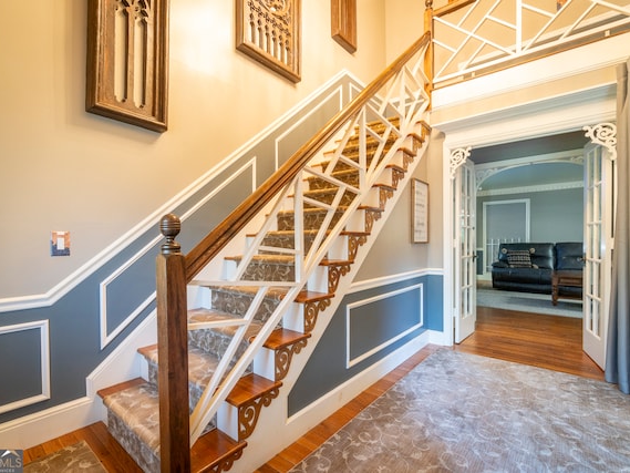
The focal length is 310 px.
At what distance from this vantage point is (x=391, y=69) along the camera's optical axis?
8.00 ft

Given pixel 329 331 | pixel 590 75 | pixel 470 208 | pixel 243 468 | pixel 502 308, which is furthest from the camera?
pixel 502 308

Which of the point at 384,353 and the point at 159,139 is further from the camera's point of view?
the point at 384,353

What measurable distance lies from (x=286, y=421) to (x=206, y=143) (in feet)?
6.26

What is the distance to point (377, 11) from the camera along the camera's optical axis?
14.2 feet

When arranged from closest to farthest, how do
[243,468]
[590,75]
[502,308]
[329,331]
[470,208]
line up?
[243,468] < [329,331] < [590,75] < [470,208] < [502,308]

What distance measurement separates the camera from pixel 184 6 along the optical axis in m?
2.18

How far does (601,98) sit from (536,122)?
1.37 ft

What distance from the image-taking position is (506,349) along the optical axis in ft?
10.4

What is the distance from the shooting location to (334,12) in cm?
358

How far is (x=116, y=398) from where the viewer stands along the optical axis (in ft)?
5.41

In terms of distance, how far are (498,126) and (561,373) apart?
7.12 ft

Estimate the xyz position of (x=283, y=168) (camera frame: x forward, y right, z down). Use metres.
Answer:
(1.48, -0.15, -0.32)

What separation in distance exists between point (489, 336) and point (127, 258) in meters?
3.70

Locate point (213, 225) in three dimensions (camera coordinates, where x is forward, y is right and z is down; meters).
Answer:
(2.31, -0.77, -0.08)

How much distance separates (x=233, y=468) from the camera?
136 centimetres

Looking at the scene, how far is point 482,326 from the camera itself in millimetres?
4012

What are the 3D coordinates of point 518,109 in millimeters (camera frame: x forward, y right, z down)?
(2728, 1740, -1092)

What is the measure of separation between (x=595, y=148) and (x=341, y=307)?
9.33ft

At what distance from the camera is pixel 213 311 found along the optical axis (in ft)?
7.03

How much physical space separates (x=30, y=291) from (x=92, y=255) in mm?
319

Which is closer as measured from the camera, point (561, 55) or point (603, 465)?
point (603, 465)

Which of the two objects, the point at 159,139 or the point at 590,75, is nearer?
the point at 159,139
